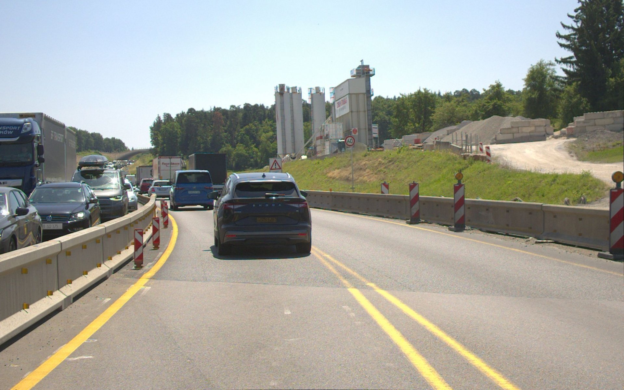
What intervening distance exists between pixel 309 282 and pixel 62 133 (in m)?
30.4

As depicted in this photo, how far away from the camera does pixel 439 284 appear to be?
1556 centimetres

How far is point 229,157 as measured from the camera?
257ft

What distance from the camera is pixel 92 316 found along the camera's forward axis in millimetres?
12658

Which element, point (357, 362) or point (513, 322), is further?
point (513, 322)

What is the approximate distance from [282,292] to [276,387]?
6.63 meters

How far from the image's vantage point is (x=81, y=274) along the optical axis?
47.7 ft

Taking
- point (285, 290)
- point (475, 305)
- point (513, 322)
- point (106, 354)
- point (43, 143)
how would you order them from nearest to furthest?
point (106, 354) < point (513, 322) < point (475, 305) < point (285, 290) < point (43, 143)

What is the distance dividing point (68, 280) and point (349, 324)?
12.8 feet

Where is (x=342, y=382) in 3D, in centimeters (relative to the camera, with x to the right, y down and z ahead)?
(24, 142, 829)

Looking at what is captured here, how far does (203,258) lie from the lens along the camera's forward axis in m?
21.0

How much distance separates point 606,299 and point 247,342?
5223mm

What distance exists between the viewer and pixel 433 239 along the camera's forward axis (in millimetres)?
25443

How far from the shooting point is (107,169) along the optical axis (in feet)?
121

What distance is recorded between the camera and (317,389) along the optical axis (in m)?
8.11

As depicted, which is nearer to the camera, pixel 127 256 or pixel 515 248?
pixel 127 256

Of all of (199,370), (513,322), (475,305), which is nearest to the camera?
(199,370)

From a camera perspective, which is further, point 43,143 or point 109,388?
point 43,143

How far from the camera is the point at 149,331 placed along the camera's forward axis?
36.8 feet

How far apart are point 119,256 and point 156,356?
8.47m

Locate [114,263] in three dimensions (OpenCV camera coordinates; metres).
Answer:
(-3.10, 1.13, 17.63)

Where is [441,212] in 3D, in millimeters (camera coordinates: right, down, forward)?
(3903, 619, 32961)

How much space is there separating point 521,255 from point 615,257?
74.6 inches
